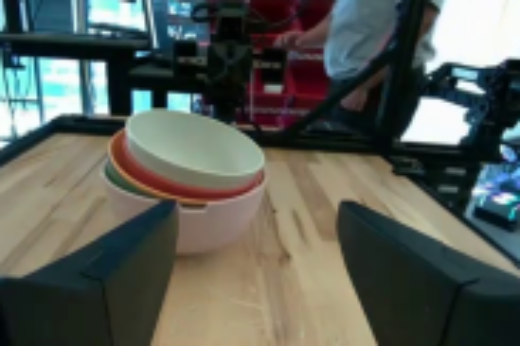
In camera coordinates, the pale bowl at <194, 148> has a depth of 41.6 cm.
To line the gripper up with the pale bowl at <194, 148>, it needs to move 4.6 cm left.
